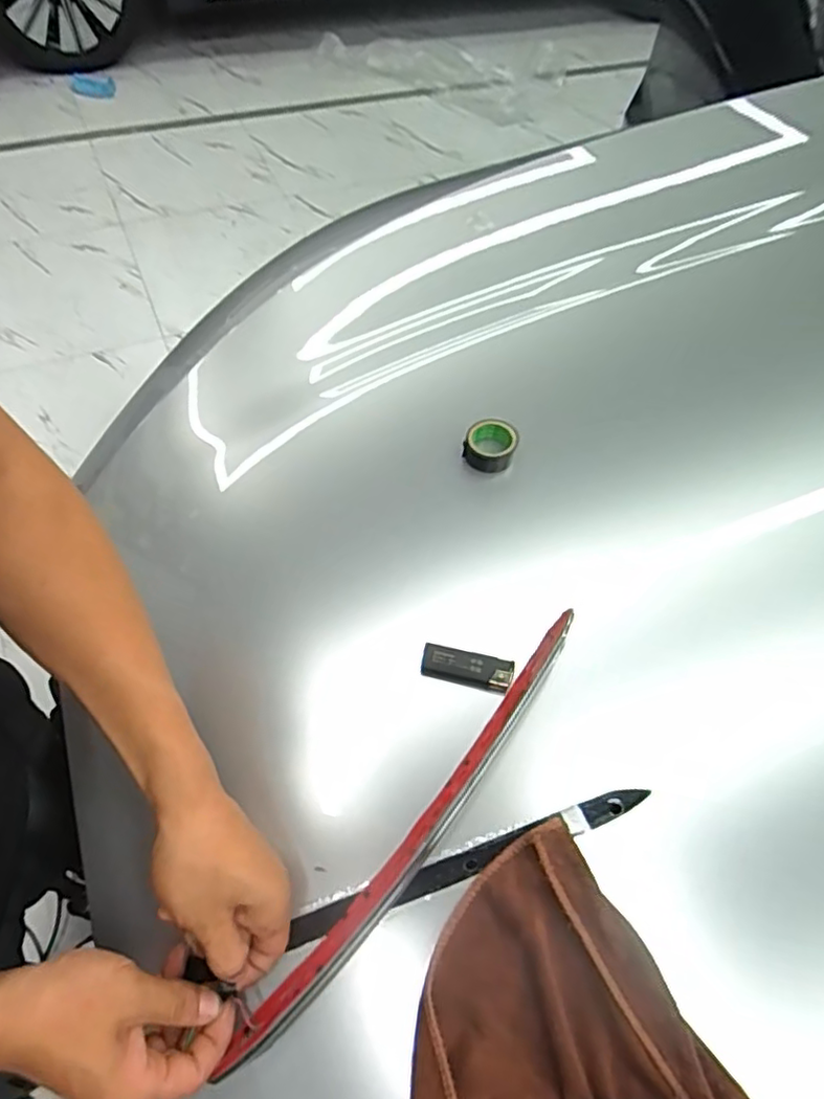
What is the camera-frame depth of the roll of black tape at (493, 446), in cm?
56.8
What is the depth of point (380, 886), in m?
0.418
